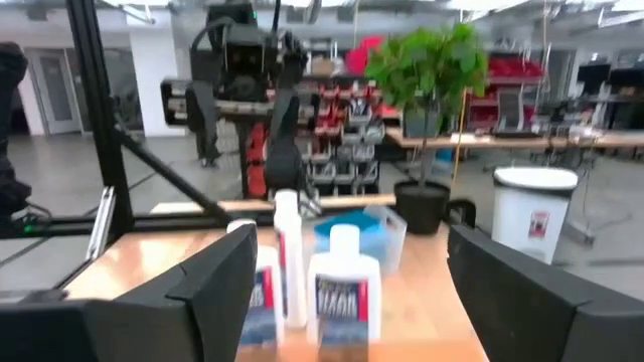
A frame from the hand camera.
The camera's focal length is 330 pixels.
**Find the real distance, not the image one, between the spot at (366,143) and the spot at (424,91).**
My estimate is 1786 mm.

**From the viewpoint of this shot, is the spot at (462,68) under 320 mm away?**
No.

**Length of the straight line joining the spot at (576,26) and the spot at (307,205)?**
I'd say 5984 mm.

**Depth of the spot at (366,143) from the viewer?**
Depth: 2362 mm.

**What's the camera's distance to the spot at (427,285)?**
Depth: 522 mm.

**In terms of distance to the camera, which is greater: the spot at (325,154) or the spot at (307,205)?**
It's the spot at (325,154).

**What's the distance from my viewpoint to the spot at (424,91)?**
585 mm from the camera.

